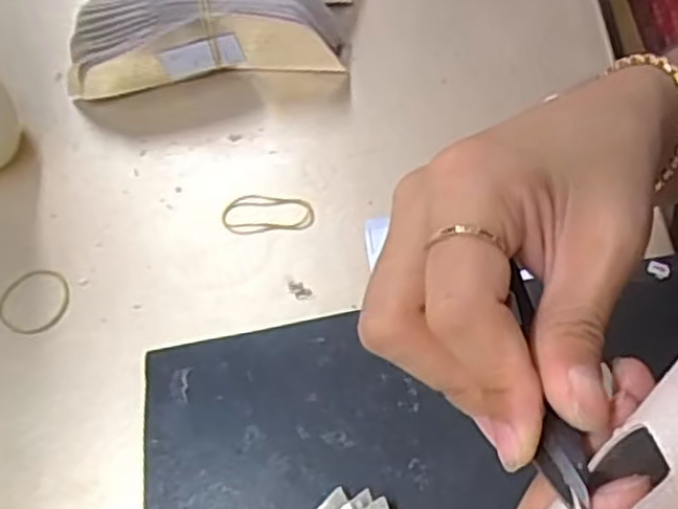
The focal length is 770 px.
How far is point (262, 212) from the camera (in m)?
0.485
